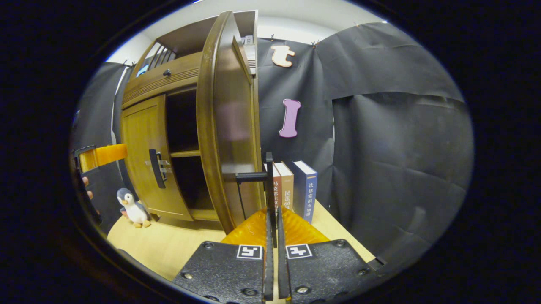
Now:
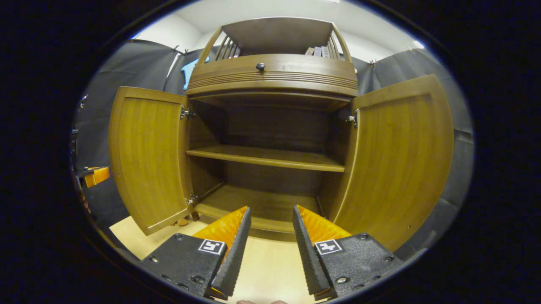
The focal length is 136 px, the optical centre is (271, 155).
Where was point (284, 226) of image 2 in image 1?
hidden
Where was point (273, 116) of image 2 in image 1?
hidden
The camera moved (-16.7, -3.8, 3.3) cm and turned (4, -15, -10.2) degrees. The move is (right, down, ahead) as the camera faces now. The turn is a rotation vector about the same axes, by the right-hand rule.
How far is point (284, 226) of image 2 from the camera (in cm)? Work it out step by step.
In image 1: hidden, so can't triangulate
Estimated depth ≈ 47.6 cm
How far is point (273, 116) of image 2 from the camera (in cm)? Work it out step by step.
In image 1: hidden, so can't triangulate
Estimated depth ≈ 63.7 cm
